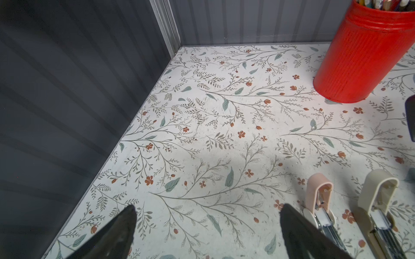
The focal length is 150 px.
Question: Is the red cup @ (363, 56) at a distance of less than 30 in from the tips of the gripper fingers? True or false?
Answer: true

